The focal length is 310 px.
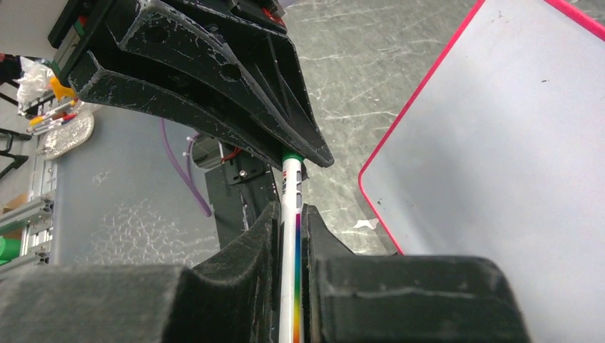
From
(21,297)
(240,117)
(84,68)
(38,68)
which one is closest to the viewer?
(21,297)

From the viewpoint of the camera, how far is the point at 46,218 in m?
0.663

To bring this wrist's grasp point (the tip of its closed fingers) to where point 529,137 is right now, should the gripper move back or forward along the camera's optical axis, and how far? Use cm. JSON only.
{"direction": "forward", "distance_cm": 9.9}

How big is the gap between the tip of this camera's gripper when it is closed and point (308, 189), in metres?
0.363

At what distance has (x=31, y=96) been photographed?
80.6 cm

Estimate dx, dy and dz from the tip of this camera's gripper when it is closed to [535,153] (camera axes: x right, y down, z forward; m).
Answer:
(0.188, -0.032, 0.097)

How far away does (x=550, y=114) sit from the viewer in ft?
0.764

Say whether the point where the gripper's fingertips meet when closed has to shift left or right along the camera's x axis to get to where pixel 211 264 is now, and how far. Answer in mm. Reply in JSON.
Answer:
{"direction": "left", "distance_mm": 19}

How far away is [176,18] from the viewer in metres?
0.105

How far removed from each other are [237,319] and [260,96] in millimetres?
106

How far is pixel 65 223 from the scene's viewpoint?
0.643 meters

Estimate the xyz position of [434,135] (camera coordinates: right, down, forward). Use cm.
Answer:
(13.3, -3.6, 32.5)

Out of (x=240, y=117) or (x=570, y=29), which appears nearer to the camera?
(x=240, y=117)

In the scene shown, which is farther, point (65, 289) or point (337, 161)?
point (337, 161)

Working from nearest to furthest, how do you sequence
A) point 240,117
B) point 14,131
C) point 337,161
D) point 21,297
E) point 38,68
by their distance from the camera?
point 21,297 < point 240,117 < point 337,161 < point 38,68 < point 14,131

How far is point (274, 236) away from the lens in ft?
0.391

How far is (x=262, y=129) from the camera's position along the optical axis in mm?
166

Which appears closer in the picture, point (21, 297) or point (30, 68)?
point (21, 297)

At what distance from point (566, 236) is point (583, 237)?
11 millimetres

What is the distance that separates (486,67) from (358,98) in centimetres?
28.6

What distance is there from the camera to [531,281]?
269mm

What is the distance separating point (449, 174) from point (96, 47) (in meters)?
0.308

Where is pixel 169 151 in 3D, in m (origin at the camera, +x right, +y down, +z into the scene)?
(-0.281, -0.038, 0.625)

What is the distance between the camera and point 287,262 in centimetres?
12.0

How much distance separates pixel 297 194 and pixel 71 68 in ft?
0.346

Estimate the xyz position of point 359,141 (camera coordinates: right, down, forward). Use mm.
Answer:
(86, -47, 514)

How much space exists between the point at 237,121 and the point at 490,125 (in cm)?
22.9
